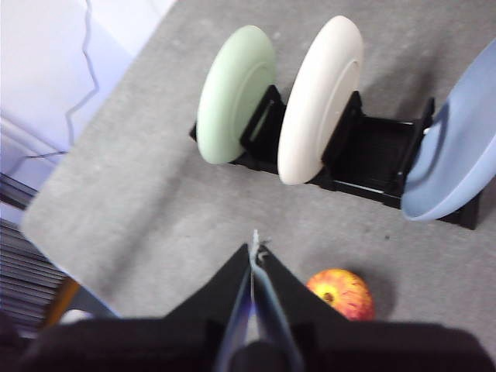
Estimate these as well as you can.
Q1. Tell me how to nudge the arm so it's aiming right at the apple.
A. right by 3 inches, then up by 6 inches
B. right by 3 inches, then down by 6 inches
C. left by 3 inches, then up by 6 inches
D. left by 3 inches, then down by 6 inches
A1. B

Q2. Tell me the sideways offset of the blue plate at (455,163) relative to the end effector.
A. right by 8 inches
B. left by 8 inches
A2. A

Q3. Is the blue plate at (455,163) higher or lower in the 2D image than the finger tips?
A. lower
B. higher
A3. B

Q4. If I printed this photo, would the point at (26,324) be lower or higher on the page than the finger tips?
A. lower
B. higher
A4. A

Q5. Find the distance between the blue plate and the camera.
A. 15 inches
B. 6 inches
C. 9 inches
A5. A

